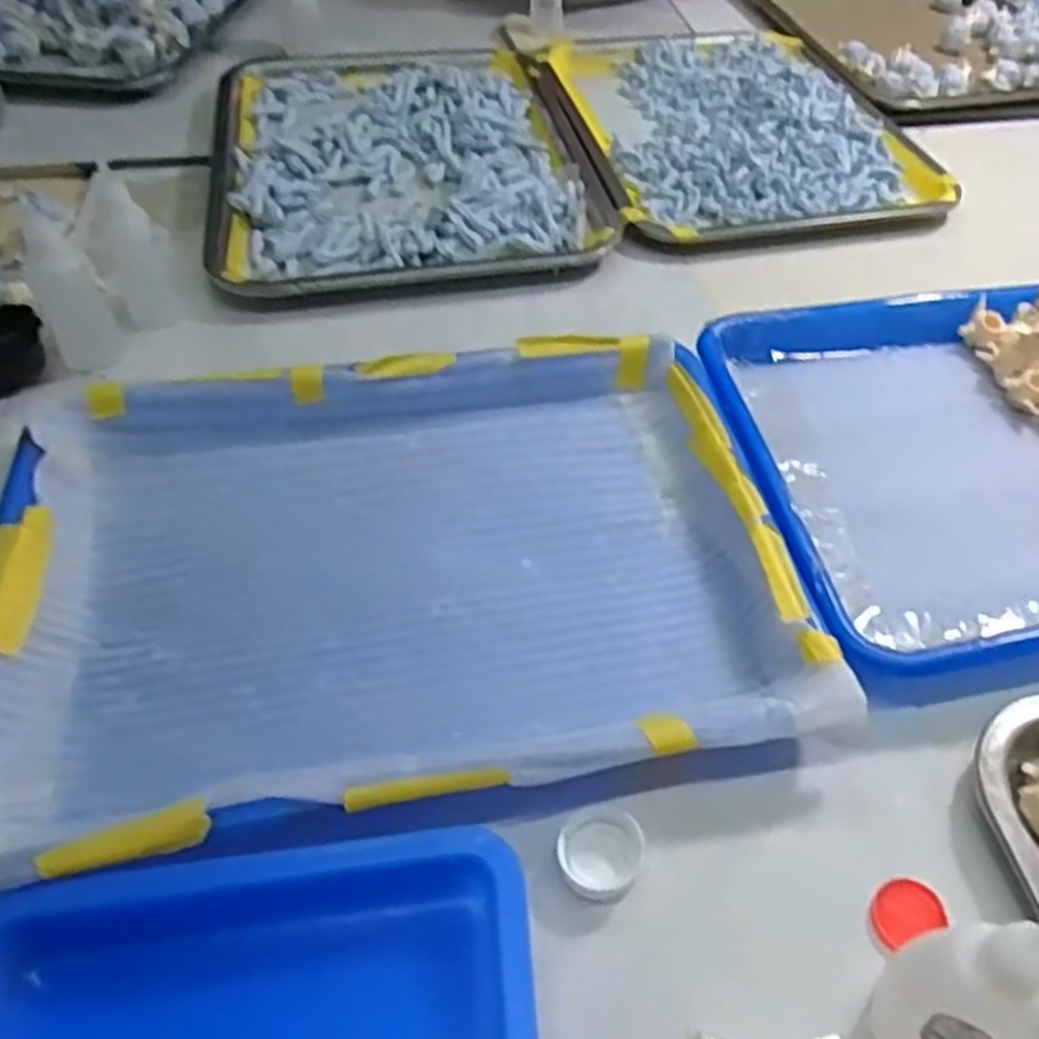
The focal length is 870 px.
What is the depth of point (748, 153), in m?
0.708
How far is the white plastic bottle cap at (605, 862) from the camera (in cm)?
31.0
